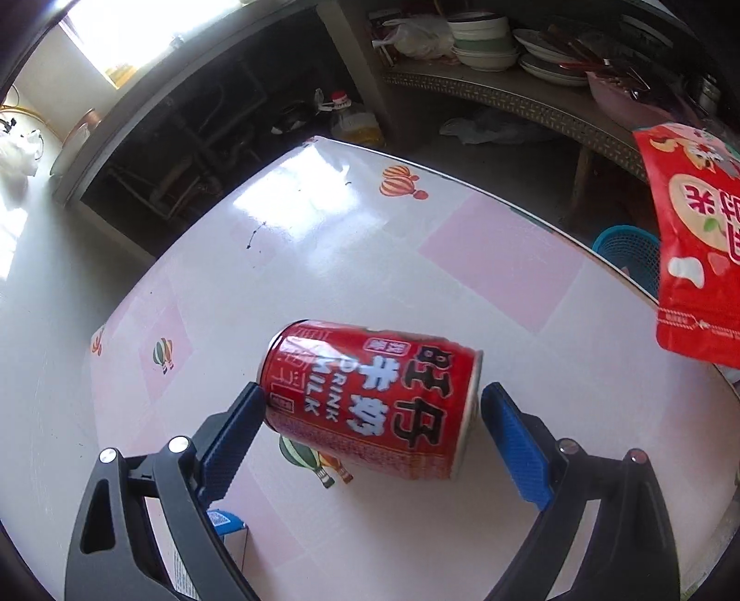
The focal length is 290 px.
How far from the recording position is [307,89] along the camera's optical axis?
951mm

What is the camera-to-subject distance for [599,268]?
13.4 centimetres

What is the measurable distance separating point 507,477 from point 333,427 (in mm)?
92

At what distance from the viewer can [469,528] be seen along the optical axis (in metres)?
0.10

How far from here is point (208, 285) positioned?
24.8cm

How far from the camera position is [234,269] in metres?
0.24

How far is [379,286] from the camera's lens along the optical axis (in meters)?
0.18

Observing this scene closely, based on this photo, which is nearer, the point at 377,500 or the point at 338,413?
the point at 338,413

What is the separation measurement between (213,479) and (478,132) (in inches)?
42.96

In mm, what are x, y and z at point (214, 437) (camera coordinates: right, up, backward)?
(-49, -40, -73)

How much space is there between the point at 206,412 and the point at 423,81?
818 mm

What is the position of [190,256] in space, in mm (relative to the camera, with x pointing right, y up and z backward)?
(-214, 65, -286)

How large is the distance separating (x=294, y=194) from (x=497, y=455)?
0.884ft

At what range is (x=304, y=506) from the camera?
13.6 cm

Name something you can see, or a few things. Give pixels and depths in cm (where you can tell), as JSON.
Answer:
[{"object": "red snack bag", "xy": [694, 258]}, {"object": "red milk-drink can", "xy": [374, 397], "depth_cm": 9.1}, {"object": "blue mesh basket", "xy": [624, 249]}, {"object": "pink-and-white table", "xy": [323, 241], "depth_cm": 21.5}]

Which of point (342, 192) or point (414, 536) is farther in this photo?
point (342, 192)

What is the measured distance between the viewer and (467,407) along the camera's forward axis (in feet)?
0.28

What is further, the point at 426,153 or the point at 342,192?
the point at 426,153
